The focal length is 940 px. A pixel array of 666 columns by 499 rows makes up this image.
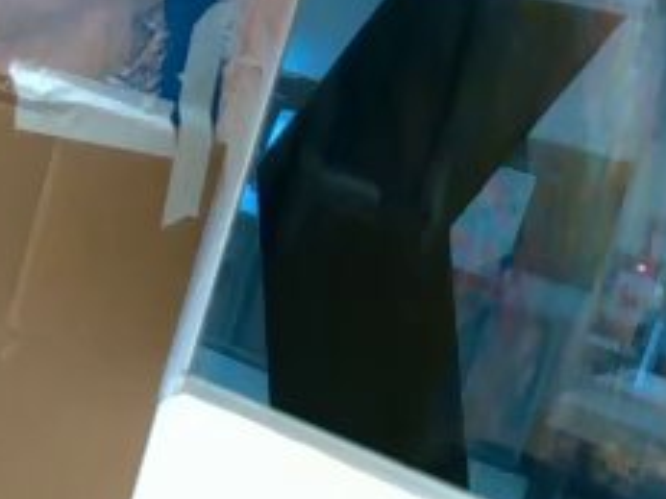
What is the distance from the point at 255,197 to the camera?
34.47 inches

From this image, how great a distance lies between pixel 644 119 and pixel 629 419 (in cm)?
23.7

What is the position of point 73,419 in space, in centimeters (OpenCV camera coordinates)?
(-21.0, 13.8, 75.5)

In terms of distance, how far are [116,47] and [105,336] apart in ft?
0.762

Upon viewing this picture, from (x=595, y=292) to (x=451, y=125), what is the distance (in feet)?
0.605

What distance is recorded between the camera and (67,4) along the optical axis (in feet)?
2.079

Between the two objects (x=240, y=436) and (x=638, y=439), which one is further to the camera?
(x=240, y=436)

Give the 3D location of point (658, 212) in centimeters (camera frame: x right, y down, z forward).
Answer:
(25.5, -2.9, 73.2)

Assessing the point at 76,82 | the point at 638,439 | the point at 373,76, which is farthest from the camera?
the point at 373,76

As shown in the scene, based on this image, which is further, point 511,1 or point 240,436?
point 240,436

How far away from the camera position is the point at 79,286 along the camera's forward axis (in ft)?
2.353

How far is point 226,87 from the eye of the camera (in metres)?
0.813

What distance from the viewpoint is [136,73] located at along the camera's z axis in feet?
2.331

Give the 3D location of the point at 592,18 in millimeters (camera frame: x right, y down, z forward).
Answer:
(207, -184, 751)

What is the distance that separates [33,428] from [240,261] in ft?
0.826

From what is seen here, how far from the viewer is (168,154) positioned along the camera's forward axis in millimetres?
769

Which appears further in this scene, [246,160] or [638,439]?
[246,160]

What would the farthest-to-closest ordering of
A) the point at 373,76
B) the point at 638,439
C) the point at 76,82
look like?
the point at 373,76
the point at 638,439
the point at 76,82

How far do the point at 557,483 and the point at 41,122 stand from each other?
48.7cm

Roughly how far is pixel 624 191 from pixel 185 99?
1.182 ft

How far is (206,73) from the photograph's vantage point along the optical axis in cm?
78.4

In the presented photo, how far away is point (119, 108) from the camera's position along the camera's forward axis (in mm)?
703

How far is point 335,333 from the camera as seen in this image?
2.756ft
